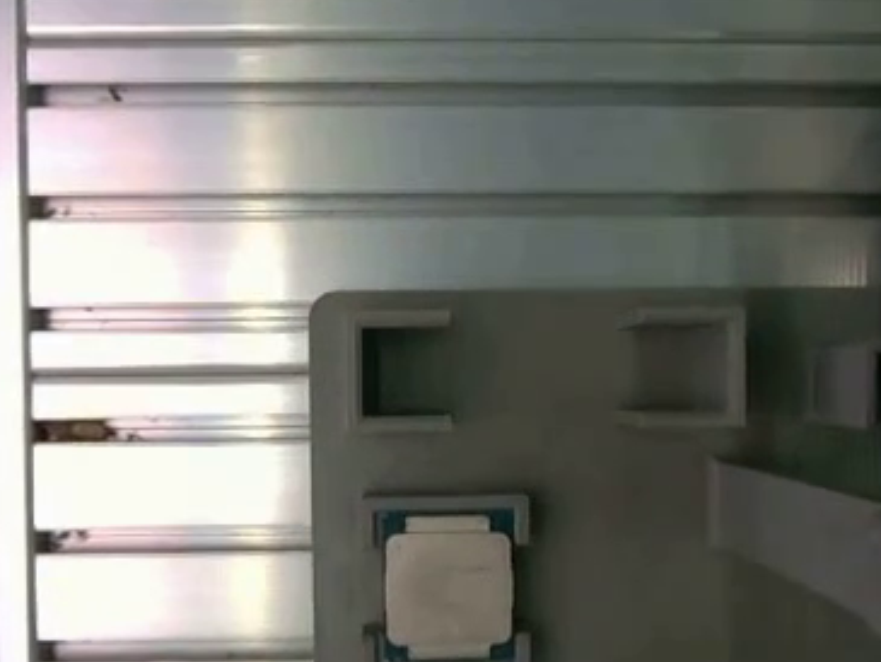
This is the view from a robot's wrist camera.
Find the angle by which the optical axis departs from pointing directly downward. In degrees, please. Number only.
3
